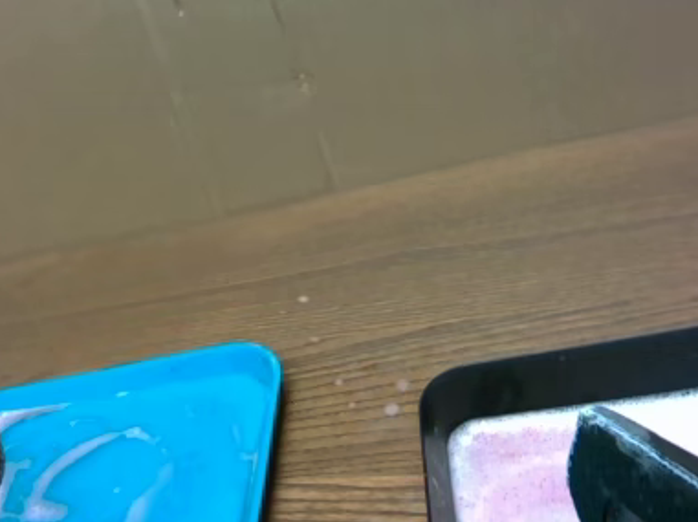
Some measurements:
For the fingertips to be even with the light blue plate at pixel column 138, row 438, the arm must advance 22 centimetres.
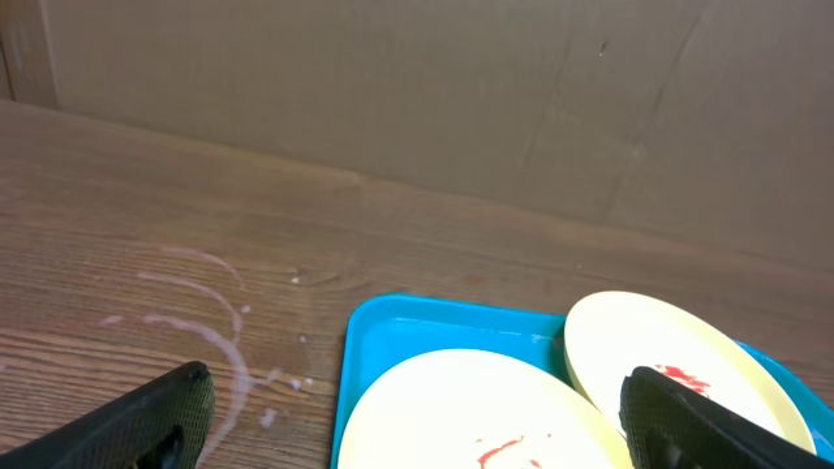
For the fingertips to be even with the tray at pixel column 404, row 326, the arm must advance 21 centimetres.
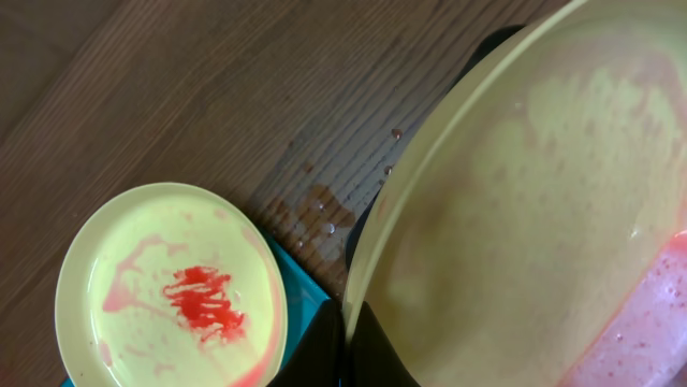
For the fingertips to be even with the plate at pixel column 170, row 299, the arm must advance 13 centimetres.
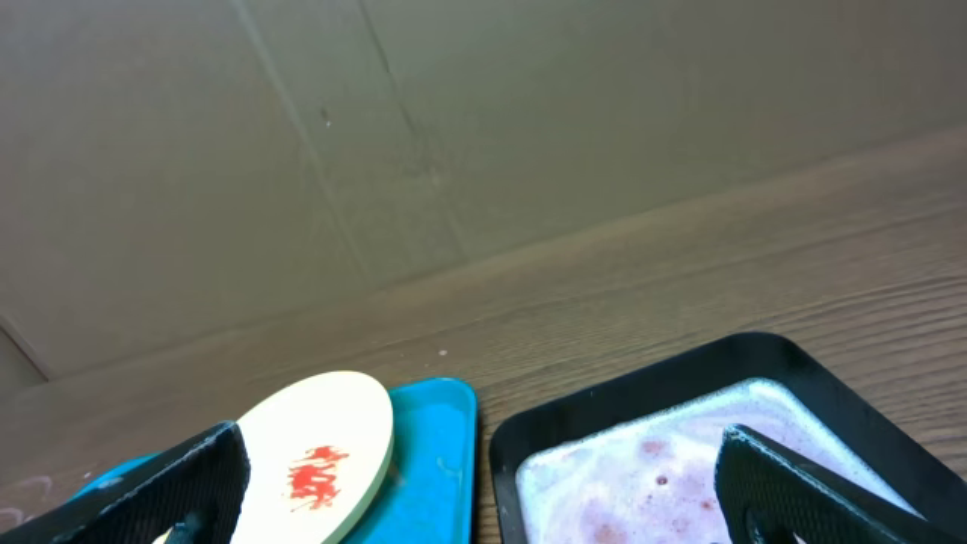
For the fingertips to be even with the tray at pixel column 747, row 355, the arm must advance 18 centimetres.
